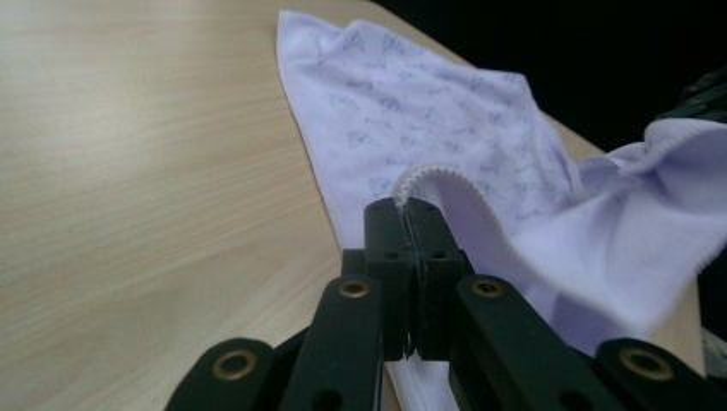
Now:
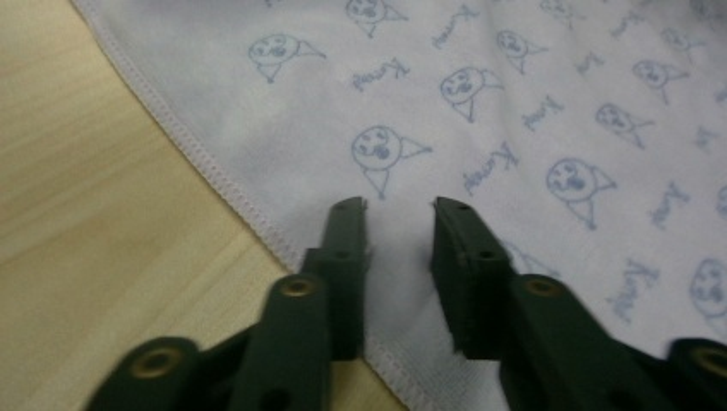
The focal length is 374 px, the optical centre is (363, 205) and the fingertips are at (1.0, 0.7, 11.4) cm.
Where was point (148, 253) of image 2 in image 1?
[275, 263]
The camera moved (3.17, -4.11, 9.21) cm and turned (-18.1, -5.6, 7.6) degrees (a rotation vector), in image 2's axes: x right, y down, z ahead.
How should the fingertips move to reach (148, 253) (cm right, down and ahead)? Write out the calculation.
In image 1: (275, 263)
Lens distortion: small
With the camera's turn undone = (275, 263) rotated by (18.1, 5.6, -7.6) degrees = (314, 153)
Parallax in x = 314 - 148 = 166 px
Pixels from centre = 314 - 363 = -49 px
Depth = (focal length × move right - pixels from centre × move ahead) / parallax = (374 × 3.17 - (-49) × 9.21) / 166 = (1185.58 - (-451.29)) / 166 = 1636.87 / 166 = 9.9 cm
Right of the camera = (x - centre x) × depth / focal length = (148 - 363) × 9.9 / 374 = -5.7 cm
Down from the camera = (y - centre y) × depth / focal length = (253 - 205) × 9.9 / 374 = 1.3 cm
From the fingertips = (right, down, depth) - fingertips = (-5.7, 1.3, 9.9) - (1.0, 0.7, 11.4) = (-6.7, 0.6, -1.5) cm
Between the fingers? no
